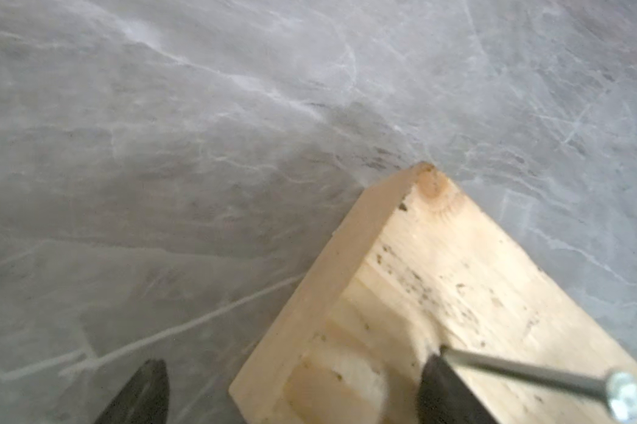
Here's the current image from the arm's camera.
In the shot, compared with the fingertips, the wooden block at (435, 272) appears higher.
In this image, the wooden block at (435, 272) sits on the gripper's right.
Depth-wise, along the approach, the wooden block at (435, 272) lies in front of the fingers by 0.7 inches.
